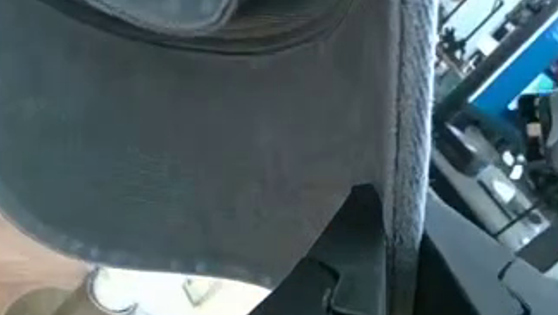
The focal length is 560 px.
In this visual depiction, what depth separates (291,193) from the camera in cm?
13.9

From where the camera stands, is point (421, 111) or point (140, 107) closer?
point (421, 111)

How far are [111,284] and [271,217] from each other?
26.7 centimetres

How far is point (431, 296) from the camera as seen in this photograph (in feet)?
0.262

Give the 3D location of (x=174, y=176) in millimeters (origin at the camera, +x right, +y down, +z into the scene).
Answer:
(-29, 5, 160)

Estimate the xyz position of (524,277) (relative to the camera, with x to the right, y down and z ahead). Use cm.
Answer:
(3.1, 1.5, 6.8)

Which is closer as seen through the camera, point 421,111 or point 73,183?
point 421,111

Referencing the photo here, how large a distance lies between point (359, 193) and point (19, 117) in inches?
4.42

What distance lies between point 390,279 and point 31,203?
121mm

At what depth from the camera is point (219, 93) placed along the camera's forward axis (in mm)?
149

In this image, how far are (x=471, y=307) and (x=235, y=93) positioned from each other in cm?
9.5

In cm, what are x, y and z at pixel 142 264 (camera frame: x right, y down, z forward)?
(-3.8, 2.9, 16.3)

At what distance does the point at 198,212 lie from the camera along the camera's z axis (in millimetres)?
158

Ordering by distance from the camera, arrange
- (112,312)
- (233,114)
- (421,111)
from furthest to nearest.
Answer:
(112,312)
(233,114)
(421,111)

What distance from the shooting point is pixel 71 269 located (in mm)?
537

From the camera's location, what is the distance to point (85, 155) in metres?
0.168

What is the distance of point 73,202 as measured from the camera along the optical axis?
0.550ft

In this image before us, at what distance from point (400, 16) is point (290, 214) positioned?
0.077 meters

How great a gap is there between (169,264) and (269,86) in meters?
0.059

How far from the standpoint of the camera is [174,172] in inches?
6.31

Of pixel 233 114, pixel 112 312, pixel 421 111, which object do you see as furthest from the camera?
pixel 112 312

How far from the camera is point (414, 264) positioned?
86mm
